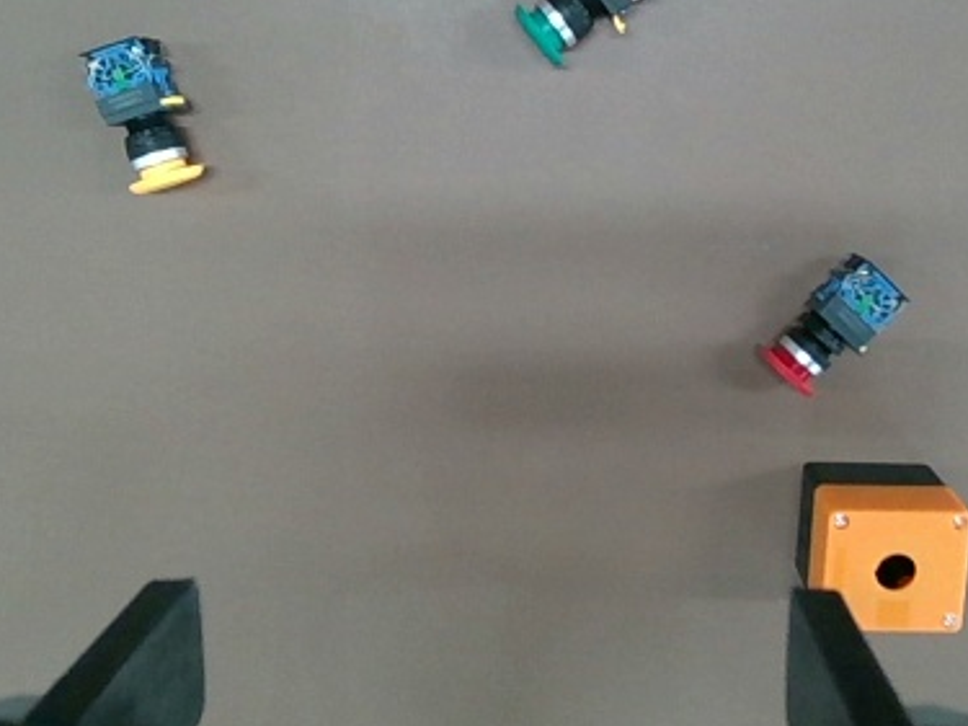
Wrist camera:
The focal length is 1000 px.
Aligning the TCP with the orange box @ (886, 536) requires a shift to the right.
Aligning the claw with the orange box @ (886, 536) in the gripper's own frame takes 18.3 centimetres right and 13.7 centimetres down.
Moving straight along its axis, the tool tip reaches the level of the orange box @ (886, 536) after 35.1 centimetres.
